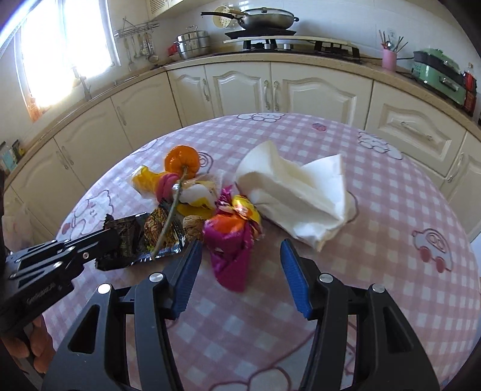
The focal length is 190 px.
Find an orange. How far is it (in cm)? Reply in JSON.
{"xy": [181, 160], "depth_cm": 19.1}
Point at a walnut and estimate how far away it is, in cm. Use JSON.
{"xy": [193, 224], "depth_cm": 14.6}
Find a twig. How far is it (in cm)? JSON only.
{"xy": [170, 219], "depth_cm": 14.6}
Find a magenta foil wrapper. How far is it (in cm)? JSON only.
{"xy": [231, 250], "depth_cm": 11.7}
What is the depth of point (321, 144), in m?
0.225
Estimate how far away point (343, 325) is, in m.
0.045
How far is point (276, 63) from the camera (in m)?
0.594
